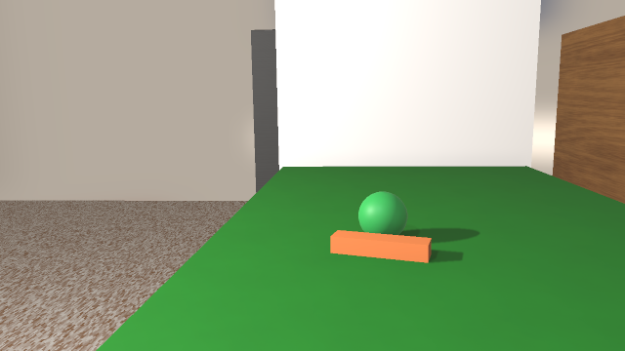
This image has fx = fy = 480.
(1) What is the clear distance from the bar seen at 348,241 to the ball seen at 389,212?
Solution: 15 millimetres
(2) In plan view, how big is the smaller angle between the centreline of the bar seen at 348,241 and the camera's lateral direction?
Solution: 20 degrees
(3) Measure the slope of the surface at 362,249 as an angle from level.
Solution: 90 degrees
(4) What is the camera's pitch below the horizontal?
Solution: 9 degrees
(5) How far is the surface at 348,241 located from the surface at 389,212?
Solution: 69 millimetres
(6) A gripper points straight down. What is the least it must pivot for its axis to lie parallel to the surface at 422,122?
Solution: 0 degrees
